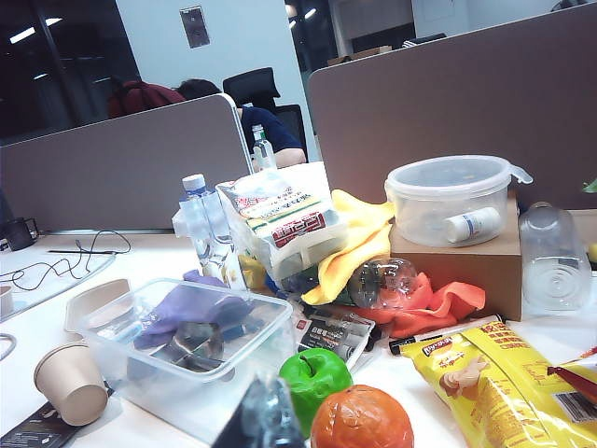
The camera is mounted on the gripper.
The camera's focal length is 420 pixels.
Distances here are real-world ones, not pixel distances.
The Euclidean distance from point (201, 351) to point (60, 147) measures one thousand eighty-four millimetres.
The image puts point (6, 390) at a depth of six hundred forty-one millimetres.
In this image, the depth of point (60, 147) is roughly one thousand three hundred seven millimetres.
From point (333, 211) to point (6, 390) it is five hundred sixty-seven millimetres.
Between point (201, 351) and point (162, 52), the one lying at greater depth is point (162, 52).
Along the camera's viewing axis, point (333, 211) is five hundred forty-four millimetres out.
